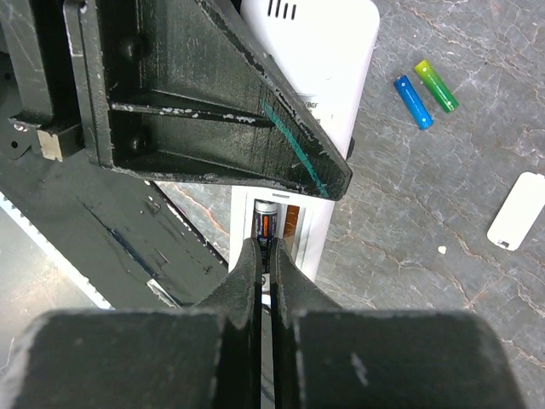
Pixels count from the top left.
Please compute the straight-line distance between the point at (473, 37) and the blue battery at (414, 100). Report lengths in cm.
6.3

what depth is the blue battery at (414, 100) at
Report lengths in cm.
24.7

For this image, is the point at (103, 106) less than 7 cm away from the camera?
No.

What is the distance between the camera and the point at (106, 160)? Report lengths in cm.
10.7

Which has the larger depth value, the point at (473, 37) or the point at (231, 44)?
point at (473, 37)

